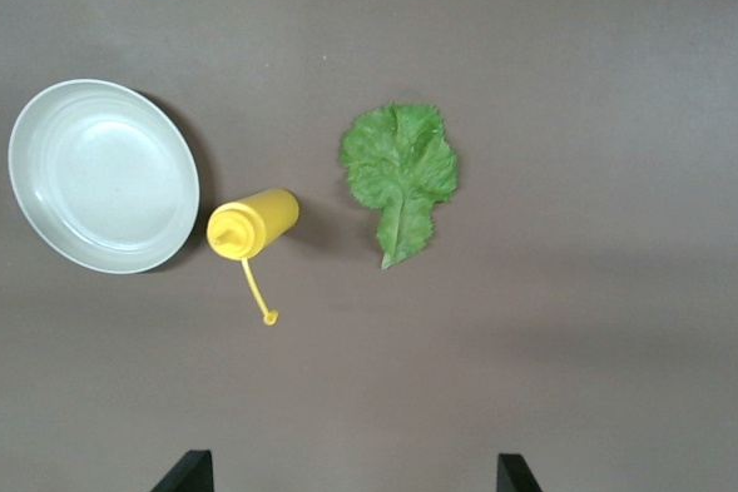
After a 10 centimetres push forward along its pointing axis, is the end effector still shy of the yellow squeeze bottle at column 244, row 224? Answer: yes
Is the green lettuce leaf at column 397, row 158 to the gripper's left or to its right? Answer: Right.
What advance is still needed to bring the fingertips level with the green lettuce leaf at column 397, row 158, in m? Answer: Around 0.356 metres forward.
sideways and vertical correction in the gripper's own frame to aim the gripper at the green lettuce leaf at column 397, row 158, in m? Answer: In the gripper's frame, pointing the fingers straight at the green lettuce leaf at column 397, row 158 calls for a shift of 0.021 metres right and 0.154 metres up.
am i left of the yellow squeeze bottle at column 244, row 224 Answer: no
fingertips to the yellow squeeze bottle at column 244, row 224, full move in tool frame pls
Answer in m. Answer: Move 0.107 metres left, 0.084 metres up and 0.247 metres forward.
